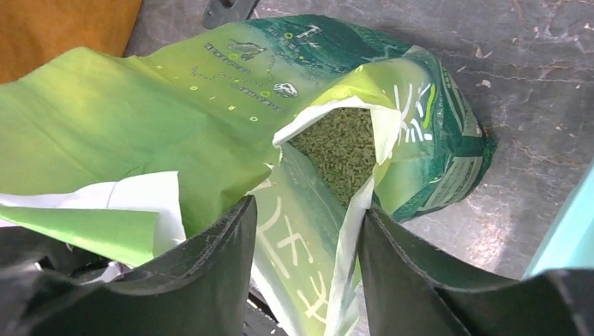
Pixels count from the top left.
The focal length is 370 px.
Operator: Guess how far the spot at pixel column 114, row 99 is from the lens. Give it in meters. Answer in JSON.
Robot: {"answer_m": 0.15}
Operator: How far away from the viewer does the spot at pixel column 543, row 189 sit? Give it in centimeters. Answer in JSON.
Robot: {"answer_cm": 30}
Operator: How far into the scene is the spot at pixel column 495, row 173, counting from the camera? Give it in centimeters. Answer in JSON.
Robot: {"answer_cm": 31}
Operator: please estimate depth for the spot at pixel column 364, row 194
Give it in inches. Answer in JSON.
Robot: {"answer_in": 5}
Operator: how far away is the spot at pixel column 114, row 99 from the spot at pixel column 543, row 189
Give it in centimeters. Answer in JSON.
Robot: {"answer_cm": 32}
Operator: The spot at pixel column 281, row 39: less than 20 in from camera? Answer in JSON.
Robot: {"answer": true}
